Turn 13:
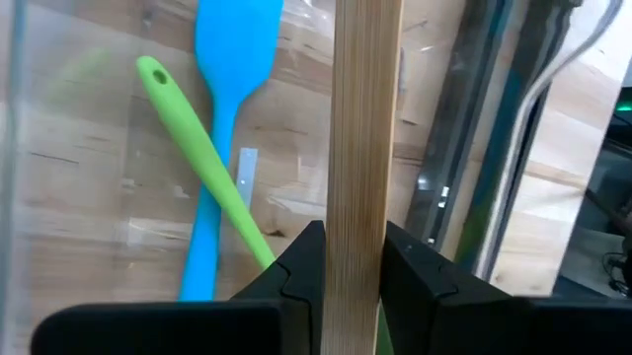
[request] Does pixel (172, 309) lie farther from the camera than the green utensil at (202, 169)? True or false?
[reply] false
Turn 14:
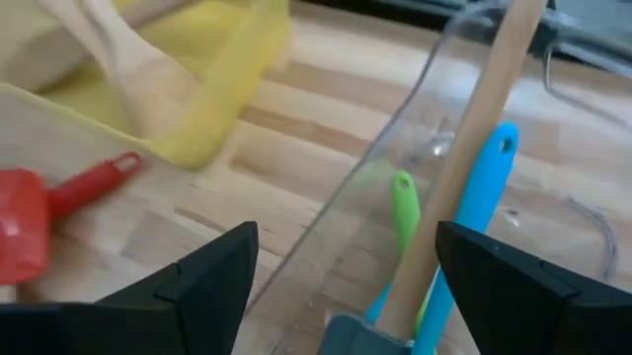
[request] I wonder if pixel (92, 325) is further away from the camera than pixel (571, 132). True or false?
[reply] false
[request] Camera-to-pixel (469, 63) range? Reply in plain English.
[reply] Roughly 27.2 cm from the viewpoint.
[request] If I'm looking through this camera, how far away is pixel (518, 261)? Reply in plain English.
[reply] Around 7.3 cm.
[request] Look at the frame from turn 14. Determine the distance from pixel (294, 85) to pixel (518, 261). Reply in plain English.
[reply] Somewhere around 24.0 cm.
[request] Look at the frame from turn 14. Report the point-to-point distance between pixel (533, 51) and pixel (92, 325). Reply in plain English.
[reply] 33.2 cm
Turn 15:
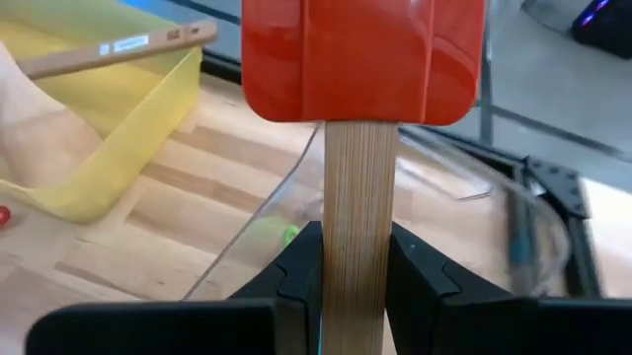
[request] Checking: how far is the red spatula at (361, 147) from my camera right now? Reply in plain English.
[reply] That's 8.5 cm.
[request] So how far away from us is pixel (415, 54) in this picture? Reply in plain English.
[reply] 7.9 cm, roughly.
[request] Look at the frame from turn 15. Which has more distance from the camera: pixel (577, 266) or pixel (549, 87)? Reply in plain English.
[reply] I'd go with pixel (549, 87).
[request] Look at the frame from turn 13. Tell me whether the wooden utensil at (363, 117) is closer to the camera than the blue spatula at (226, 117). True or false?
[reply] true
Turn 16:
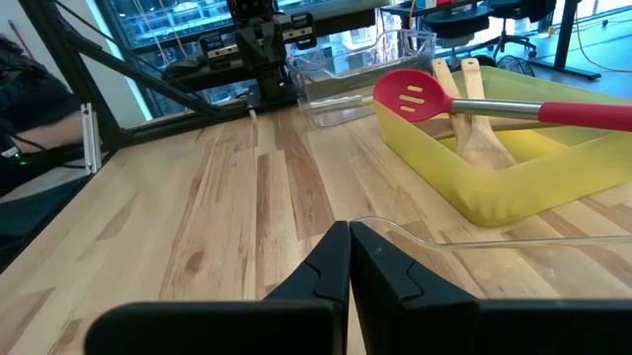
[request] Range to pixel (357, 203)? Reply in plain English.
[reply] I'd say 36.6 cm.
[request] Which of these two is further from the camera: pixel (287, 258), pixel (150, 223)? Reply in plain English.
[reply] The farther one is pixel (150, 223).
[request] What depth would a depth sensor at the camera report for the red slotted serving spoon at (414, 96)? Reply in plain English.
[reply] About 43.5 cm from the camera.
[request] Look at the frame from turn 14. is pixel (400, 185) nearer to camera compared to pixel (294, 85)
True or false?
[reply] true
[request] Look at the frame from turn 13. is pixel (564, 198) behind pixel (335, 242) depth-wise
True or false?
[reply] true
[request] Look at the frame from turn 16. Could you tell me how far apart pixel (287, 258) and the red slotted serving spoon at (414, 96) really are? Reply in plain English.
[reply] 27.7 cm or so.
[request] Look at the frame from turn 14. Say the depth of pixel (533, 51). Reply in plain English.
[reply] Depth: 26.8 cm.
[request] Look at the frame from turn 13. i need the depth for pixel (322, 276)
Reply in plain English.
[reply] I'd estimate 7.7 cm.
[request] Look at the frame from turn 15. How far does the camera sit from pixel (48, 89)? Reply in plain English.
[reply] The camera is 29.7 cm from pixel (48, 89).
